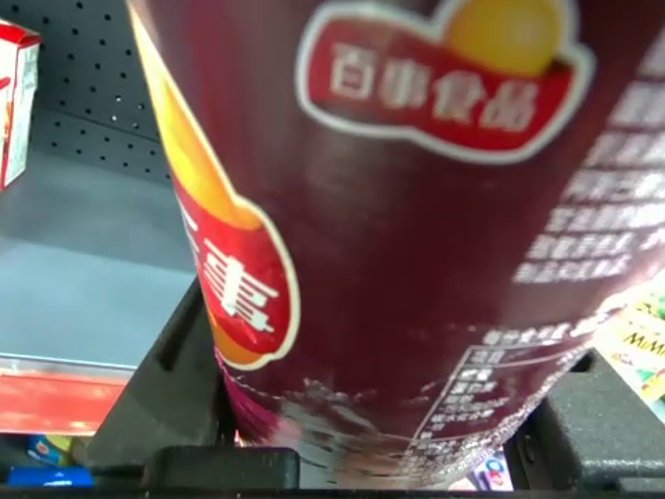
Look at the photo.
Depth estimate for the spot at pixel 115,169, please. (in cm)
49.5 centimetres
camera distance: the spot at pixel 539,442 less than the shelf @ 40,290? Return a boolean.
true
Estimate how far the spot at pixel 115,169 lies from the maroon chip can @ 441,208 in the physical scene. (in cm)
52.4 centimetres
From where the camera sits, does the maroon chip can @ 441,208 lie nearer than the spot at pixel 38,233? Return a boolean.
true
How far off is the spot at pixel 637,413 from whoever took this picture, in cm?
7.9 centimetres
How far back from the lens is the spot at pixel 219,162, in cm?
4.7 centimetres
